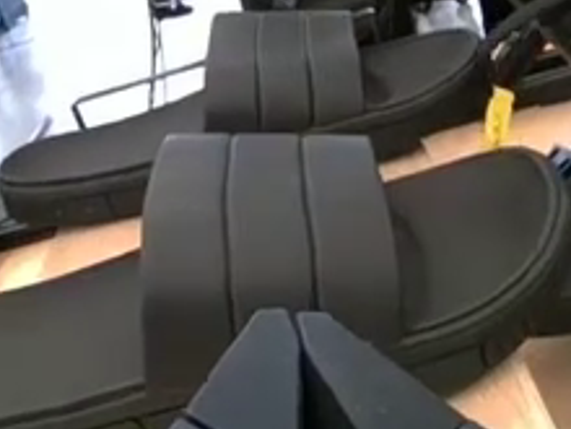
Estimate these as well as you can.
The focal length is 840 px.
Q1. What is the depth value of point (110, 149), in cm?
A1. About 45.1 centimeters.

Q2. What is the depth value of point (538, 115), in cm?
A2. About 74.4 centimeters.

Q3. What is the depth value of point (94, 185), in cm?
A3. About 43.0 centimeters.

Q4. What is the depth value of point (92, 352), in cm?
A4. About 28.1 centimeters.

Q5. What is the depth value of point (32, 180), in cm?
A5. About 44.2 centimeters.

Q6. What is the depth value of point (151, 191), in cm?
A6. About 26.6 centimeters.

